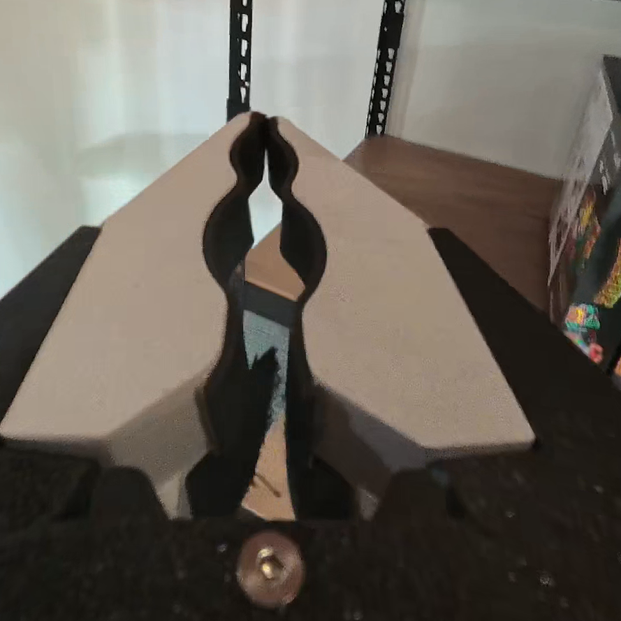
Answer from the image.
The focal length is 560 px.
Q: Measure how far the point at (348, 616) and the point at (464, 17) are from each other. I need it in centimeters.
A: about 120.1 centimeters
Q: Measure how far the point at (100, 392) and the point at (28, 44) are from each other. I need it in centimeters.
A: about 145.5 centimeters
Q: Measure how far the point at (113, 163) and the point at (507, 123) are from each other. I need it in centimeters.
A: about 114.9 centimeters
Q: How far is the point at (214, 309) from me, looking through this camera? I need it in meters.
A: about 0.082 meters
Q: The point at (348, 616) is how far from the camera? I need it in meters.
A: about 0.055 meters
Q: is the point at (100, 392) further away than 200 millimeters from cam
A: no
